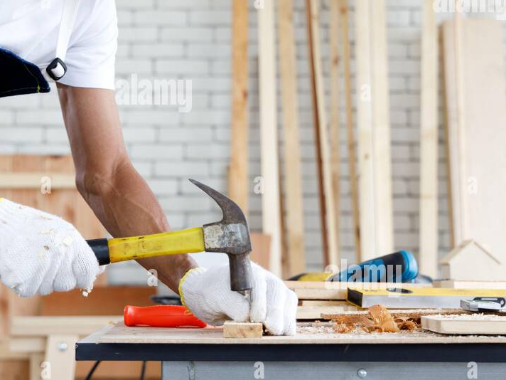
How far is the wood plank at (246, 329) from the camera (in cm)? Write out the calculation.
Opposite edges: (222, 330), (264, 330)
Real span across the view: about 6.7 cm
Span in the image = 264 - 222 = 42 px
Focal length: about 900 px
Distance from the camera = focal length * real span / span in the image = 900 * 6.7 / 42 = 143.6 cm
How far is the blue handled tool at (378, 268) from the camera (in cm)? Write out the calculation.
Opposite edges: (330, 276), (417, 276)
Real span across the view: about 22.5 cm
Span in the image = 417 - 330 = 87 px
Distance from the camera = focal length * real span / span in the image = 900 * 22.5 / 87 = 232.8 cm
